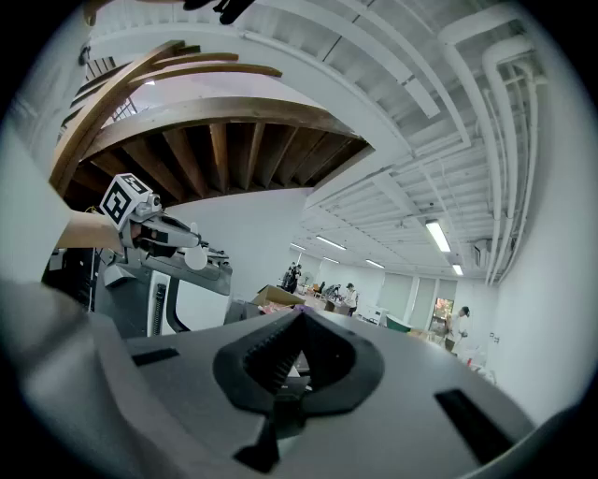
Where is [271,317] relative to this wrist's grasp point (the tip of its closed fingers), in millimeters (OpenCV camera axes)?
(-15, 3, -14)

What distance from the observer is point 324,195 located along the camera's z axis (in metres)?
2.149

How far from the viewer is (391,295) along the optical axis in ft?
16.783

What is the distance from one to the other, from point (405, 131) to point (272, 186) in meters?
1.680

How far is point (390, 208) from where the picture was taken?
2.169 metres

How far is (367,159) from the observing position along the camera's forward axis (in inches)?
47.25

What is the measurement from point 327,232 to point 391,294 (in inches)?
155.23

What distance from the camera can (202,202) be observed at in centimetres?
155.6

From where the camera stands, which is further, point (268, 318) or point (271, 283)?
point (271, 283)

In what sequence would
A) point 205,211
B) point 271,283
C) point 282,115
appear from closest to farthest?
point 282,115 → point 205,211 → point 271,283

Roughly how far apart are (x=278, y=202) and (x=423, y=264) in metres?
4.997

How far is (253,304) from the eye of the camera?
96.7 centimetres

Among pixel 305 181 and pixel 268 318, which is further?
pixel 305 181

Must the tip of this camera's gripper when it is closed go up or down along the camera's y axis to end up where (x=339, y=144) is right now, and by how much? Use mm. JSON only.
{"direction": "up", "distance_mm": 964}

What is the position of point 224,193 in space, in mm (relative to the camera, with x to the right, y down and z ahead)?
(-1011, -612, 1652)

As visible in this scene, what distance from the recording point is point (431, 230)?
1.612m

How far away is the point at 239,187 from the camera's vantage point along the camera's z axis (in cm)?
172.6

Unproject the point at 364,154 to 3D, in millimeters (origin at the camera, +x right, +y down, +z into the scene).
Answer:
(615, -843, 1205)

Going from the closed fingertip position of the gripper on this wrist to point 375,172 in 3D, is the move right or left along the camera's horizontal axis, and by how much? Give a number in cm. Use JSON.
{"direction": "right", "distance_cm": 78.1}

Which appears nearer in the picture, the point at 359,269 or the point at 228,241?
the point at 228,241

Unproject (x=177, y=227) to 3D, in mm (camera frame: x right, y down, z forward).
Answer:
(-228, -23, 207)

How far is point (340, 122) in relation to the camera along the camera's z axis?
90.4 centimetres

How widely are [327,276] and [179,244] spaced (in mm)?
7243

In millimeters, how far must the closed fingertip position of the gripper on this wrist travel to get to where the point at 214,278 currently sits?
646

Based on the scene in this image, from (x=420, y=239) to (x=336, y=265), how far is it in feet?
15.086

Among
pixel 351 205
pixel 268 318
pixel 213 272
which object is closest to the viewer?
pixel 268 318

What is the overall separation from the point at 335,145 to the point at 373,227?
2386 mm
